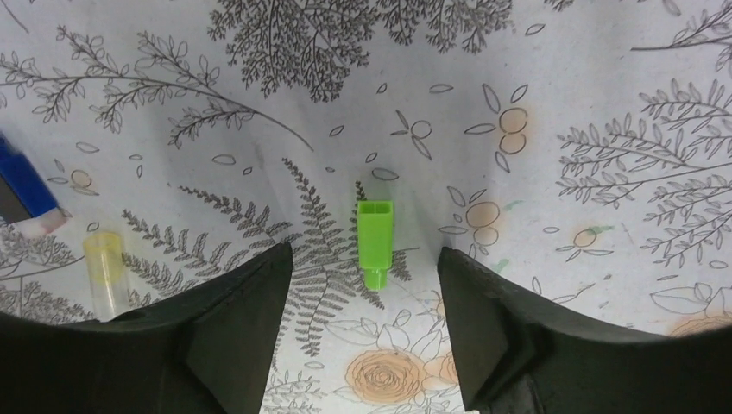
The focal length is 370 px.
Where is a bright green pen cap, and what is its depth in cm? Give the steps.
Location: (375, 210)
Edges: (358, 245), (392, 245)
Span in pixels = 392 - 358 = 34 px
Physical span ≈ 1.3 cm
Depth = focal length · physical span / span in pixels = 370 · 1.3 / 34 = 14.1 cm
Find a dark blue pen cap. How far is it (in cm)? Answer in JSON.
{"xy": [23, 181], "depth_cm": 13.7}
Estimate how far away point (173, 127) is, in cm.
13.3
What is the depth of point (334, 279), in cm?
15.9
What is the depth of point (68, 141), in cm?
13.6
